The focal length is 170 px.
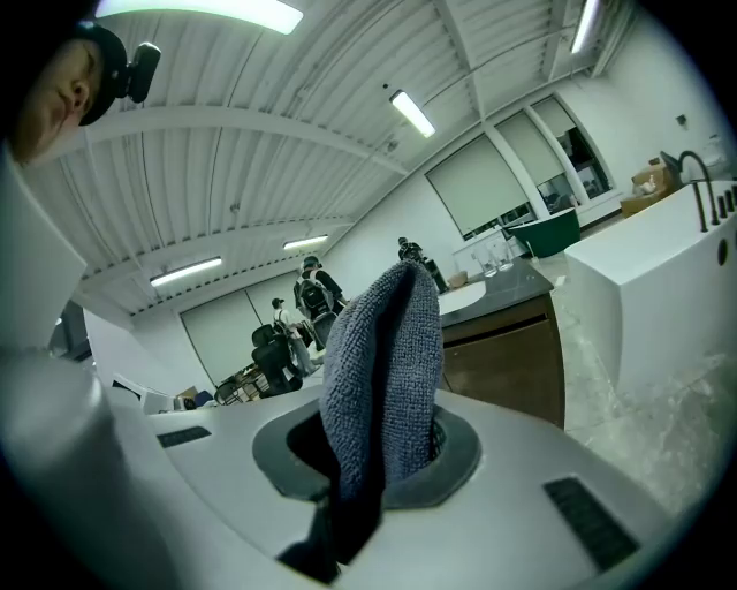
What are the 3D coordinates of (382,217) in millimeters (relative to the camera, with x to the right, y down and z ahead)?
(332, -1980, 4245)

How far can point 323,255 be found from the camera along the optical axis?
224.33 inches

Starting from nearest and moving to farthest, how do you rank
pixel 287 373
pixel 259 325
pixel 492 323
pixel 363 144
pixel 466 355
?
pixel 492 323
pixel 466 355
pixel 287 373
pixel 363 144
pixel 259 325

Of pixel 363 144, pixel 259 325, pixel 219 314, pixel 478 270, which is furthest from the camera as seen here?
pixel 259 325

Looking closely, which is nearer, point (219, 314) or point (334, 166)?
point (334, 166)

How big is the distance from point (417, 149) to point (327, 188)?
1.969m

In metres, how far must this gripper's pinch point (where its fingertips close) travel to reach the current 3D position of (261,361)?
2.043

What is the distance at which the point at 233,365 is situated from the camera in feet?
11.085

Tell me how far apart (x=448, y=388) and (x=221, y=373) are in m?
4.785

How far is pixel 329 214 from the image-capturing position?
388.2 cm

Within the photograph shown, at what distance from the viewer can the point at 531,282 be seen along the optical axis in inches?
15.49

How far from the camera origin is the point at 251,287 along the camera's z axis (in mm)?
4206

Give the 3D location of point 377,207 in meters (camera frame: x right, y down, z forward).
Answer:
(0.186, -2.241, 4.242)

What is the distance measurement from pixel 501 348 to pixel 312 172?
301.4 cm

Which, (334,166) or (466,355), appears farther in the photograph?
(334,166)

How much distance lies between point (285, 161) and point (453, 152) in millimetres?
3289

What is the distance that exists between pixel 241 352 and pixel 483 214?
6.337m

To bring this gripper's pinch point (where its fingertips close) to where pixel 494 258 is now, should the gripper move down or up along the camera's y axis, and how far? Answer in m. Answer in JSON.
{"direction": "up", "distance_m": 0.203}

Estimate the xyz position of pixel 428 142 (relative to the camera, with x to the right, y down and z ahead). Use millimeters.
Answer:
(1166, -3006, 2694)

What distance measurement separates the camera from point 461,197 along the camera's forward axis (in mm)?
3157

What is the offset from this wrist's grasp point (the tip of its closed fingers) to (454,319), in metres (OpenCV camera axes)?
(0.271, 0.027, 0.404)

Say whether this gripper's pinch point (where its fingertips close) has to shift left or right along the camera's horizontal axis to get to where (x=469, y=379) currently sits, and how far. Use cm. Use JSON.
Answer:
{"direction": "right", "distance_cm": 35.3}

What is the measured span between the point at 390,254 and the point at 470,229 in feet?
6.581

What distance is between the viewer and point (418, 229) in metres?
3.866

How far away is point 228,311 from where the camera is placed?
11.969ft

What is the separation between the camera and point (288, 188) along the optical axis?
231.5cm
